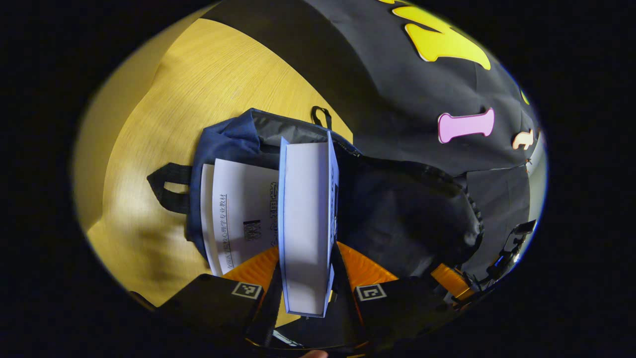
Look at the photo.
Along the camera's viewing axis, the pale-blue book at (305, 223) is one hundred five millimetres out.
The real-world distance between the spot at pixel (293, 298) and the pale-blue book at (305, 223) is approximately eighty-four millimetres.
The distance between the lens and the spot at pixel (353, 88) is three hundred fifty-nine millimetres.
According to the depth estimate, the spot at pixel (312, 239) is one hundred four millimetres from the camera.
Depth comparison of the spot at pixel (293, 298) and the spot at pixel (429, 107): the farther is the spot at pixel (429, 107).
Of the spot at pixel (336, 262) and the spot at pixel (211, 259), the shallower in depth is the spot at pixel (336, 262).
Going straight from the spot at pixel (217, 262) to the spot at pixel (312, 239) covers one hundred thirty-nine millimetres.
